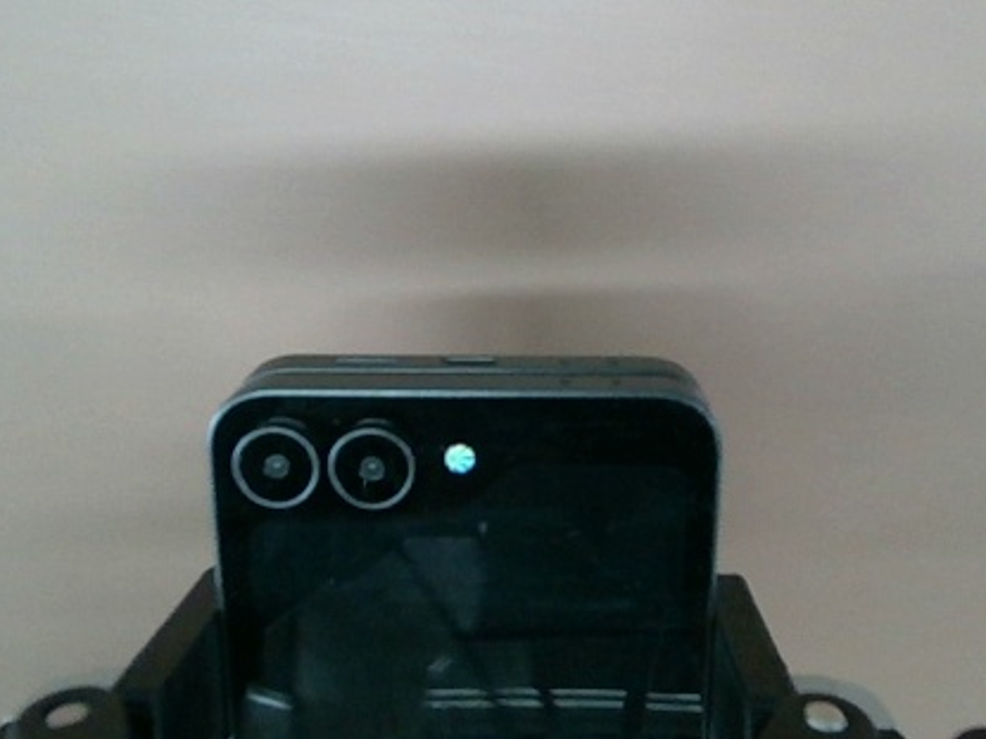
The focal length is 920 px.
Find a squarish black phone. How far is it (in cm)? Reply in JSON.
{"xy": [469, 542], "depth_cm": 12.9}
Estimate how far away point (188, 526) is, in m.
0.268
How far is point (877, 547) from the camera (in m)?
0.278
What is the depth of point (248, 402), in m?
0.126
